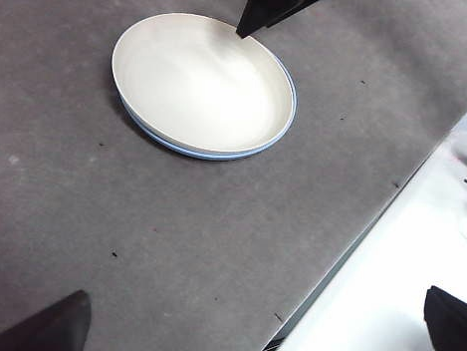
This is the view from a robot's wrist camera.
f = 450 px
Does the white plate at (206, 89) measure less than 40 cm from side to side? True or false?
true
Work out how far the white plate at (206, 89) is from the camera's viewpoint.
0.527 m
